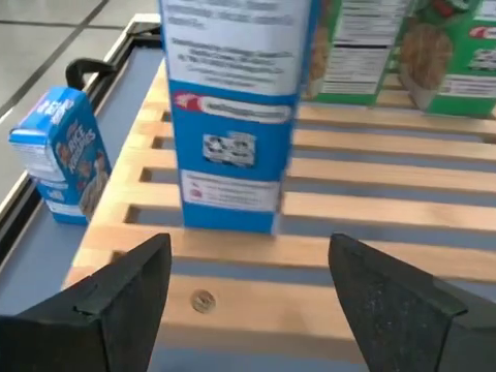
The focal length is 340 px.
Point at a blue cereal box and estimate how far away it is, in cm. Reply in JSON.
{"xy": [56, 141], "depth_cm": 27.8}
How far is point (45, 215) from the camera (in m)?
0.363
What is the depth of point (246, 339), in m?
0.125
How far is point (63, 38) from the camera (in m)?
2.645
